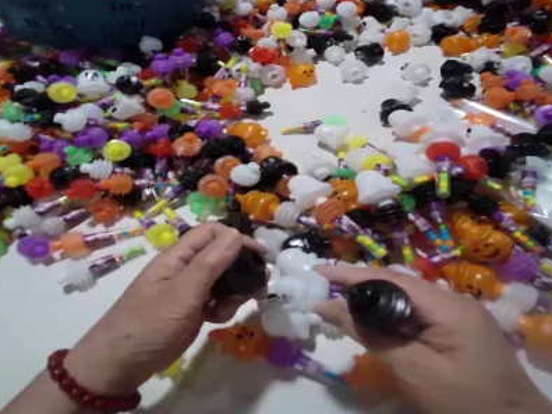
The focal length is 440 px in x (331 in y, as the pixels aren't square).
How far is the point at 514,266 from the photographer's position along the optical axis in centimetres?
39.3

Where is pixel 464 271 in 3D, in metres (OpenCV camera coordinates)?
(0.162, 0.069, 0.406)

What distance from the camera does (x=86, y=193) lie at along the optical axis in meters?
0.47

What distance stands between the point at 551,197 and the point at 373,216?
185mm

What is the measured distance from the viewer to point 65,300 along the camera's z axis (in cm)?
46.1

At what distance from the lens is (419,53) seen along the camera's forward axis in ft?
2.08

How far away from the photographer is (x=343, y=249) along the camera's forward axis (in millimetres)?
426

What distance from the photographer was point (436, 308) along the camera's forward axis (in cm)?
25.1

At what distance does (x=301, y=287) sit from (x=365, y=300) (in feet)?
0.16

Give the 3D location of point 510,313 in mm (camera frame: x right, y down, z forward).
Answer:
(182, 105, 377)

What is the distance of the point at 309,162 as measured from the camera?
49.5cm

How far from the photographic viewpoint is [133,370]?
283 millimetres

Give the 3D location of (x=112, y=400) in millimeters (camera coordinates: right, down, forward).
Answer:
(-93, 143, 287)

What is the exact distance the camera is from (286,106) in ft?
1.94
